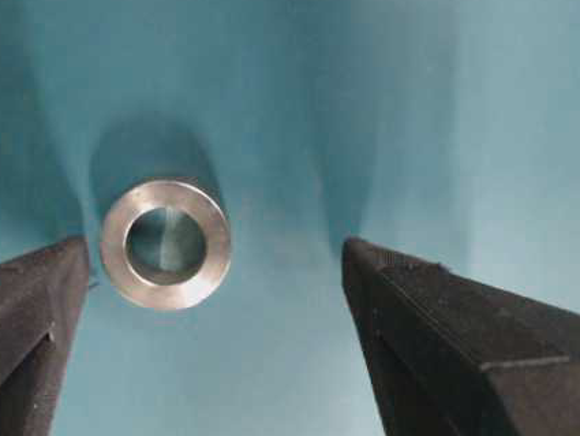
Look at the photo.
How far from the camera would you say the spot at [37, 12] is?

About 14.6 centimetres from the camera.

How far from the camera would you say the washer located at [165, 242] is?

About 15.4 centimetres from the camera.

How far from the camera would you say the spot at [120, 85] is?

About 15.0 centimetres from the camera.

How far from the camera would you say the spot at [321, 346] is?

About 16.2 centimetres from the camera.

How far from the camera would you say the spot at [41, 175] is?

About 15.1 centimetres from the camera.

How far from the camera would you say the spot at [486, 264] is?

About 16.2 centimetres from the camera.

